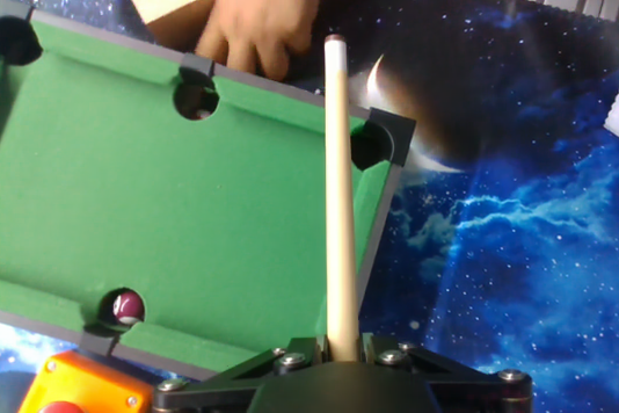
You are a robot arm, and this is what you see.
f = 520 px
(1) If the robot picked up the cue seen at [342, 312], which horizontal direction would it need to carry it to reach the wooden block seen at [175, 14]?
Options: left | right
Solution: left
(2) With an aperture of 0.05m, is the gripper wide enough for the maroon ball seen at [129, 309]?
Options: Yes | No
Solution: Yes
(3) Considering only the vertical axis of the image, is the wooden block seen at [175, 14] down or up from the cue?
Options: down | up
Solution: up
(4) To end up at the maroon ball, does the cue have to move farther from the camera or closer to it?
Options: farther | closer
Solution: farther
